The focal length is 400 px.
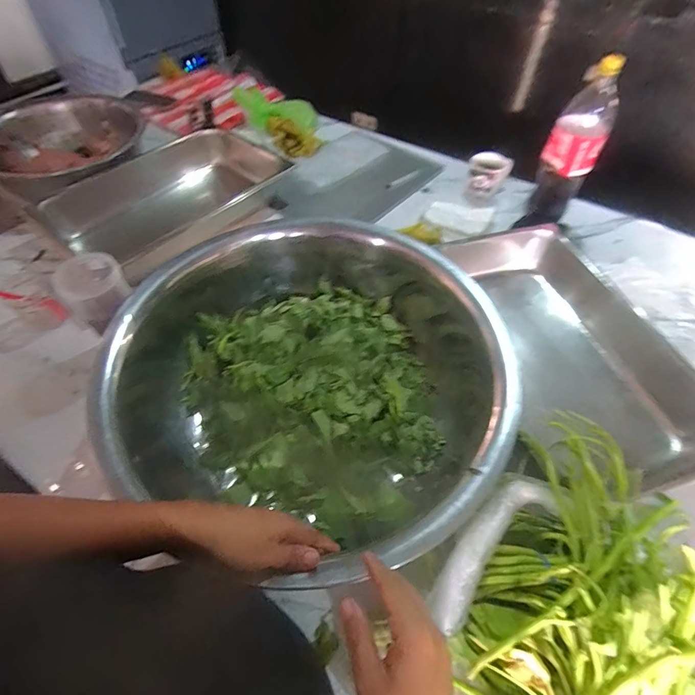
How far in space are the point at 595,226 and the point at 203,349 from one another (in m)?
0.97

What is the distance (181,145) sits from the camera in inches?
43.05

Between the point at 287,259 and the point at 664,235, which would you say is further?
the point at 664,235

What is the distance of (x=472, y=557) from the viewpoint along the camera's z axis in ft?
1.33

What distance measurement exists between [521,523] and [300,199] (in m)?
0.89

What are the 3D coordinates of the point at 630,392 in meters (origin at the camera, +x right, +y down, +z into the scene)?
(0.493, 0.078, 0.705)

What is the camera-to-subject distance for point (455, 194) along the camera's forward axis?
1.12 metres

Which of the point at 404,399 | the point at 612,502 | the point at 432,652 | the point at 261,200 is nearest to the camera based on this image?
the point at 432,652

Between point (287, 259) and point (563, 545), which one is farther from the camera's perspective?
point (287, 259)

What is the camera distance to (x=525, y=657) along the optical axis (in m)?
0.36

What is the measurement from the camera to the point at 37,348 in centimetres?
76.4

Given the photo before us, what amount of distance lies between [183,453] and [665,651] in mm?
583

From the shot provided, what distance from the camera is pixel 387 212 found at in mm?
1047

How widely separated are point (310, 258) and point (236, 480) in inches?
16.40

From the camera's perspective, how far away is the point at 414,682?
0.847 ft

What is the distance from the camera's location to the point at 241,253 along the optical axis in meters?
0.71

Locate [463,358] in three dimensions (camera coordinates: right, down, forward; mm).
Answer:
(211, 21, 734)

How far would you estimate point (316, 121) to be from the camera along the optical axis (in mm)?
1309

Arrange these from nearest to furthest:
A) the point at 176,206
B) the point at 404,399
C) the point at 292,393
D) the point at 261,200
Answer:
1. the point at 292,393
2. the point at 404,399
3. the point at 261,200
4. the point at 176,206

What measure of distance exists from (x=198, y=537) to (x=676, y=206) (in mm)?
2078

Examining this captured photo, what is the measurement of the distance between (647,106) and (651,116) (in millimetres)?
43

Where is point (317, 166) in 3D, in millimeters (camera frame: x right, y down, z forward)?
(-88, -524, 1174)
